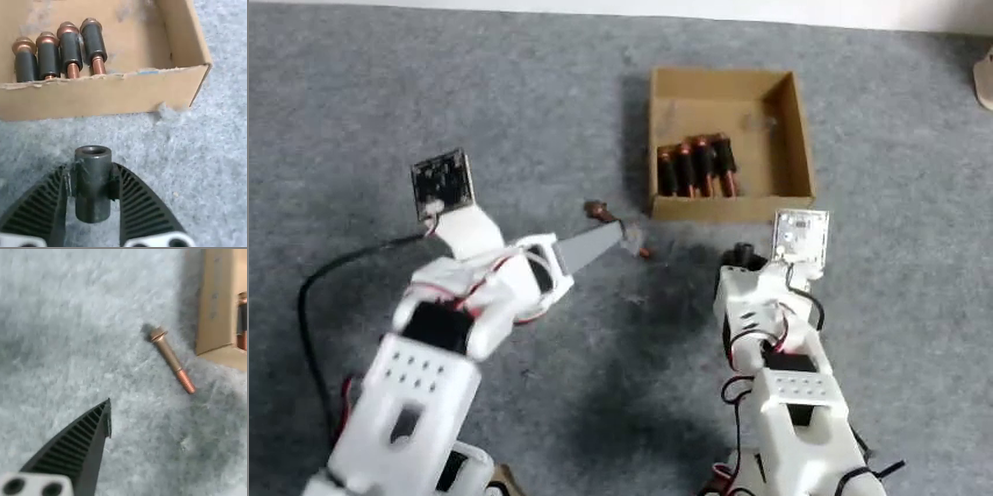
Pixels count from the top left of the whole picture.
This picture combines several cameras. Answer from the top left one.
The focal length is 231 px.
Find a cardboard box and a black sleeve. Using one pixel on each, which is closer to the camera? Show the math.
Cardboard box: at (89, 98), depth ≈ 15.6 cm
Black sleeve: at (92, 190), depth ≈ 10.9 cm
Depths: 10.9 < 15.6
Answer: black sleeve
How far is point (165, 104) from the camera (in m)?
0.17
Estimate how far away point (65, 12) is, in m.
0.25
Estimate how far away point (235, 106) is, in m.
0.18
